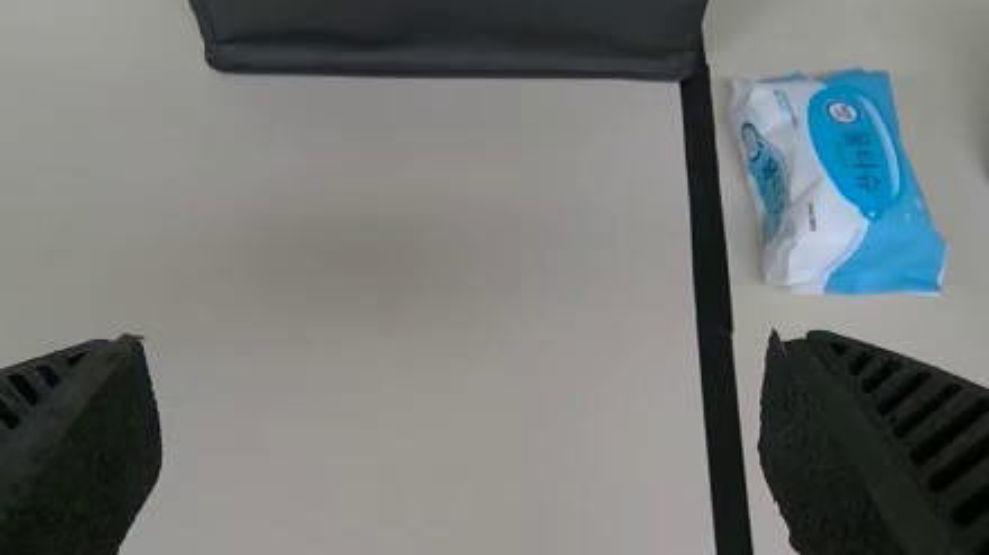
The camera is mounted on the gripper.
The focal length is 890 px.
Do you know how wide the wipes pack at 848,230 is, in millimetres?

78 millimetres

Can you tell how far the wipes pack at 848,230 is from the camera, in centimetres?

43.8 centimetres

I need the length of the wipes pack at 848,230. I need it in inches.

4.7 inches

